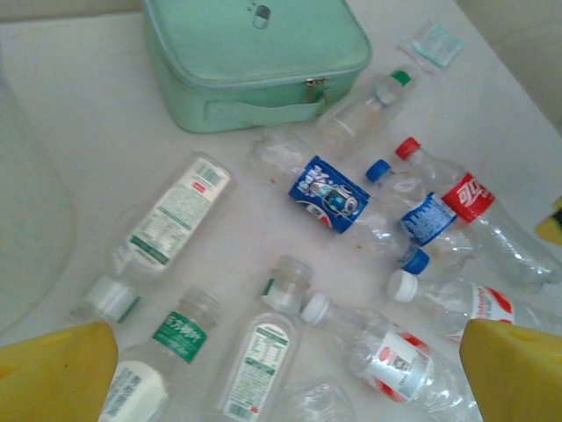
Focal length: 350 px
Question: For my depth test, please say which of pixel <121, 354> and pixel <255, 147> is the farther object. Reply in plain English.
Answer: Of pixel <121, 354> and pixel <255, 147>, the one farther from the camera is pixel <255, 147>.

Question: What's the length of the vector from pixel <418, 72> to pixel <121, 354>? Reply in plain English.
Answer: Taking depth into account, pixel <418, 72> and pixel <121, 354> are 57.8 centimetres apart.

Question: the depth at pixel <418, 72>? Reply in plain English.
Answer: Pixel <418, 72> sits 57.1 centimetres from the camera.

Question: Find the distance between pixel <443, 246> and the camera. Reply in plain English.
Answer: Pixel <443, 246> appears at a camera distance of 38.9 centimetres.

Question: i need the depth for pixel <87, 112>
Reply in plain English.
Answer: Measured from the camera, pixel <87, 112> is 40.6 centimetres away.

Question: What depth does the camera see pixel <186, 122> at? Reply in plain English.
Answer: Looking through the camera, pixel <186, 122> is about 41.2 centimetres away.

